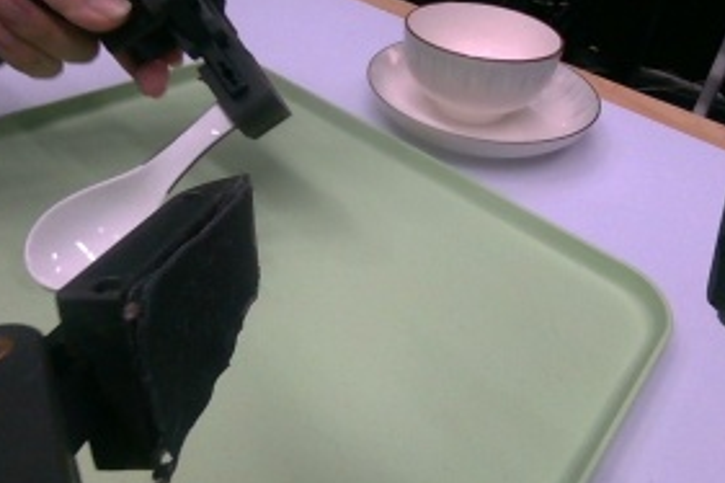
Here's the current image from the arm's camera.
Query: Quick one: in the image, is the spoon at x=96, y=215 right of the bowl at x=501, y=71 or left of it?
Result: Left
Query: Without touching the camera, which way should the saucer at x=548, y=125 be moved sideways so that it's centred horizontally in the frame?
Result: Left
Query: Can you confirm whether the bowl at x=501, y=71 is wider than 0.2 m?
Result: No
